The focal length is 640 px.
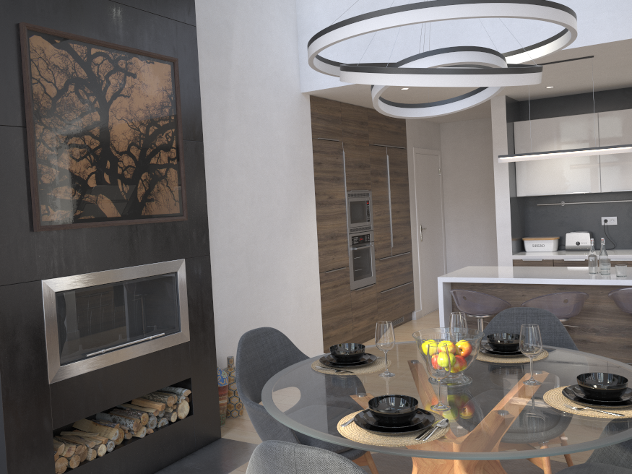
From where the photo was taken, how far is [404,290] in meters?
7.66

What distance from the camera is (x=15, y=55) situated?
9.75 feet

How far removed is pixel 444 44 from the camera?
504 centimetres

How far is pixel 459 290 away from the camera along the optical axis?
4.91 m

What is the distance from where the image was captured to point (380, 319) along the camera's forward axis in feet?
23.2

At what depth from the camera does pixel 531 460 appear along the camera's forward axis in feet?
9.86

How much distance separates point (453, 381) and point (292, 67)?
383cm

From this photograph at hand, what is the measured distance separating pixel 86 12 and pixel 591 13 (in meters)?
3.36

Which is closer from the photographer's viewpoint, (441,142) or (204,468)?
(204,468)

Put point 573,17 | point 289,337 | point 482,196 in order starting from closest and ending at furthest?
point 573,17, point 289,337, point 482,196

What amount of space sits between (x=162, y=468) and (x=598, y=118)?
524 centimetres

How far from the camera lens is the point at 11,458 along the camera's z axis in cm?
293

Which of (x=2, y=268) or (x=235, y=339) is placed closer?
(x=2, y=268)

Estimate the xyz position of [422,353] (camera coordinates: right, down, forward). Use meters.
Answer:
(0.41, 0.45, 2.50)

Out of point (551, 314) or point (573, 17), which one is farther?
point (551, 314)

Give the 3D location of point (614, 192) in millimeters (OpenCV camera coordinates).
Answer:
(3088, -461, 6690)

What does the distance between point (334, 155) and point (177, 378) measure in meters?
3.08

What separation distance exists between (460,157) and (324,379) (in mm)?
6582

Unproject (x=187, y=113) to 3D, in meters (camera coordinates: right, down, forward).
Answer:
(-0.81, -0.77, 3.98)

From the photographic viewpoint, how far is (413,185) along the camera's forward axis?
796cm

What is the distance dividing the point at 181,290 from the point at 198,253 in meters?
0.27

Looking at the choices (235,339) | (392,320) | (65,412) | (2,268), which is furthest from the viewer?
(392,320)

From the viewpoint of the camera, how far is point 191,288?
13.1 feet
